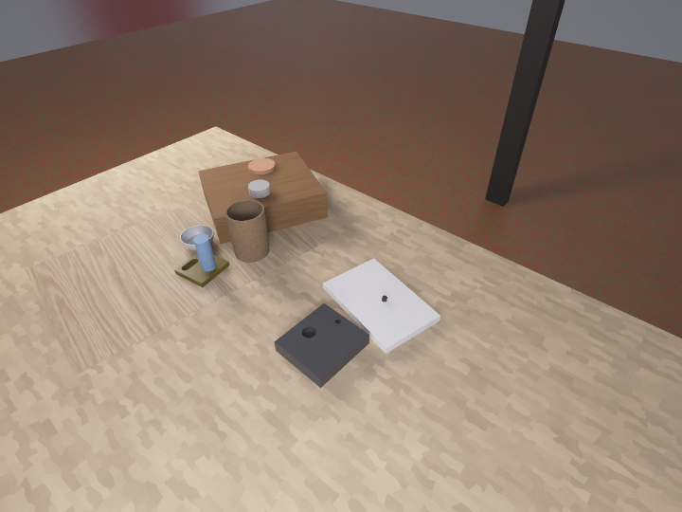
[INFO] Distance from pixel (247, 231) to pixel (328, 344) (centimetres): 22.6 cm
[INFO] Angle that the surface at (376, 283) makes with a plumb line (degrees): 90 deg
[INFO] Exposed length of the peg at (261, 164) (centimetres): 0.7 cm
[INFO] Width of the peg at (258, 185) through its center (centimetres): 3.7 cm
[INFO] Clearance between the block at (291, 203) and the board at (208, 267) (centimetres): 3.2 cm
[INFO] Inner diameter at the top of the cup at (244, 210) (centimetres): 5.5 cm
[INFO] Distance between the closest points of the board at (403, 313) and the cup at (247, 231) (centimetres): 12.1 cm
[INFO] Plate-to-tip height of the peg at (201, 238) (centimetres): 5.7 cm
